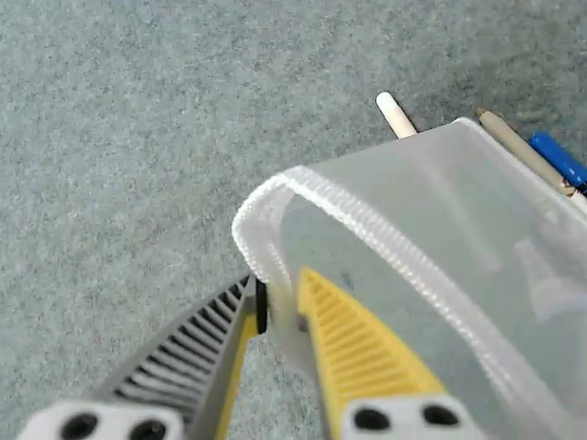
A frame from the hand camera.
Of the point at (151,192) and the white stick seen at (397,115), which lies nearer to the camera? -> Pretty sure it's the white stick seen at (397,115).
Please tell me the depth of the point at (171,220) as seen from the camera. -> Close to 33.2 cm.
distance from the white stick seen at (397,115) to the point at (155,158)? -> I get 19.1 cm.
Report the point-to-point distance between the point at (189,214) and the point at (112,265). -> Roughly 7.9 cm in a straight line.
Is the point at (495,91) nearer the camera than the point at (112,265), or is it the reverse? -> The point at (495,91) is the nearer one.
Which one's further back, the point at (569,195) or the point at (155,158)? -> Looks like the point at (155,158).
How far off is the point at (189,214) from whoever took this picture? -> About 32.9 cm.
